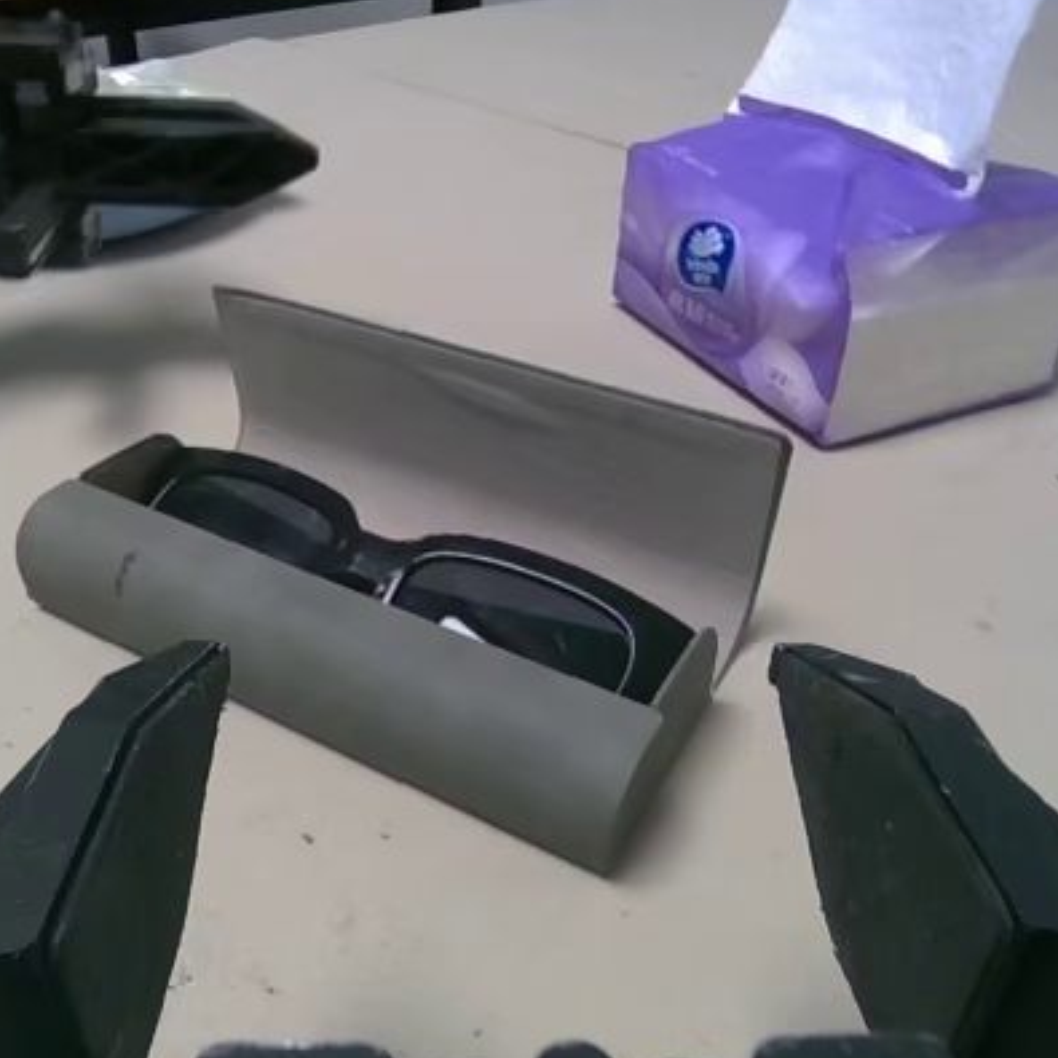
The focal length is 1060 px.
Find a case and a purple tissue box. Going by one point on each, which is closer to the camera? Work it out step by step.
Case: at (654, 494), depth ≈ 24.4 cm
Purple tissue box: at (874, 298), depth ≈ 29.4 cm
Depths: 24.4 < 29.4
Closer: case
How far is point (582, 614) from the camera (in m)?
0.217
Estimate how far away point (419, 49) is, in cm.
78.9
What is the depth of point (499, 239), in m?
0.460
